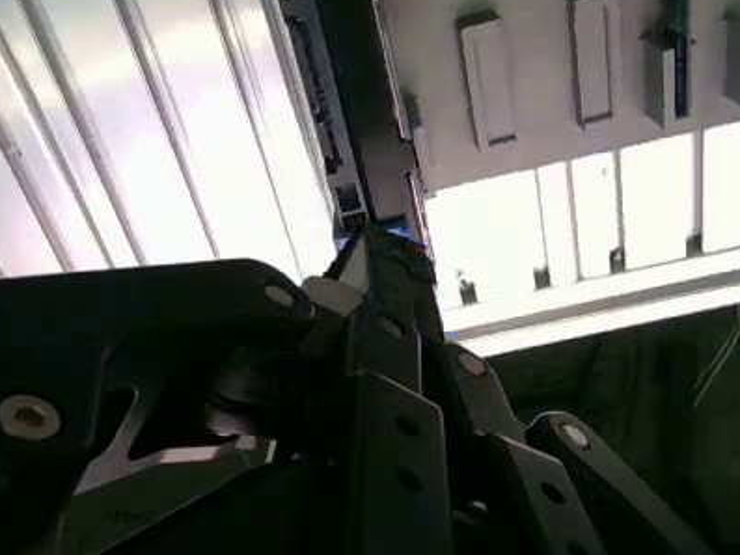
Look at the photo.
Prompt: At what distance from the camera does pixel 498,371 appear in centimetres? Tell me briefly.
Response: Close to 145.3 cm.

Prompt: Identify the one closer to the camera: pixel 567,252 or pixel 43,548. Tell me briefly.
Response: It looks like pixel 43,548 is nearer.

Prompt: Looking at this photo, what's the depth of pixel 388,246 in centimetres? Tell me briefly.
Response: The camera is 16.4 cm from pixel 388,246.

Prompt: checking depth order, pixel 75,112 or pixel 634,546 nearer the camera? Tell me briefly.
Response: Pixel 634,546.

